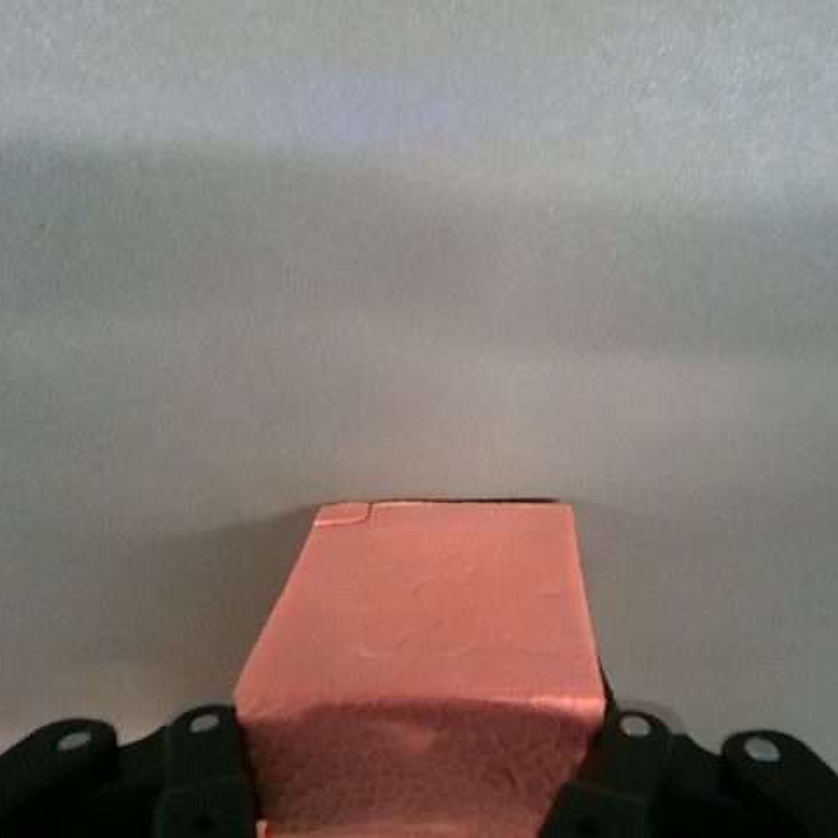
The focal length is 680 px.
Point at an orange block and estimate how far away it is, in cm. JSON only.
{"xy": [419, 693], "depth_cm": 10.5}
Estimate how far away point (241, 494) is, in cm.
15.6
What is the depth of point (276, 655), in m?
0.112
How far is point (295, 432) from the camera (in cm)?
15.1
